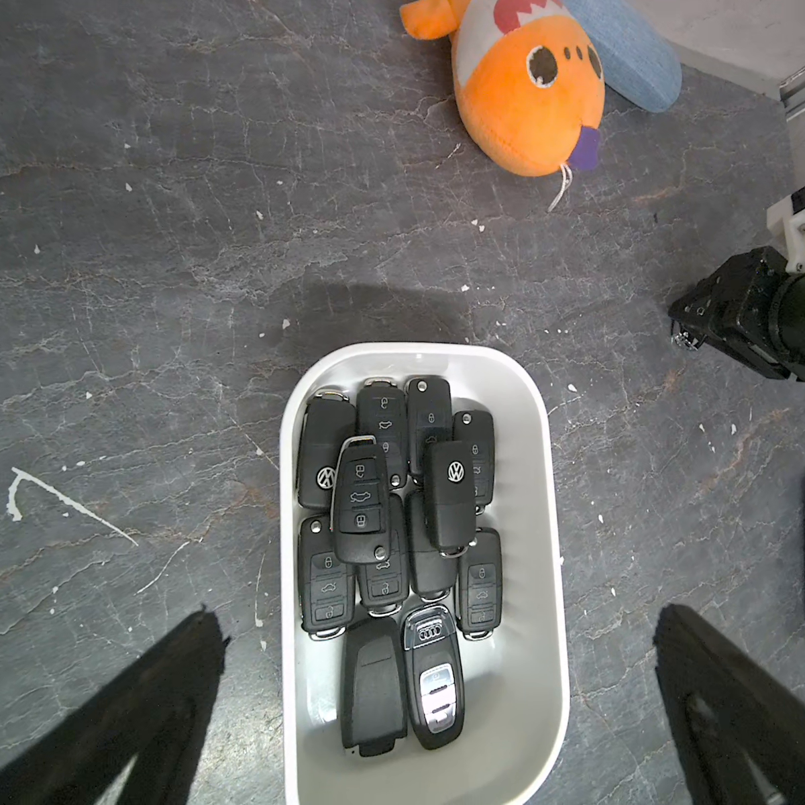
1. In your own frame, how far and which ways do you need to move to touch the fob at (x=433, y=663)?
A: 0 cm to the left, 19 cm up, 12 cm forward
B: 0 cm to the left, 19 cm down, 12 cm forward
B
2. Forward gap along the approach axis between gripper tips and the car key at (x=326, y=579)?
A: 13 cm
B: 8 cm
C: 5 cm
D: 3 cm
A
3. Would you need to slide right to line up with the car key at (x=326, y=579)?
A: Yes
B: No
B
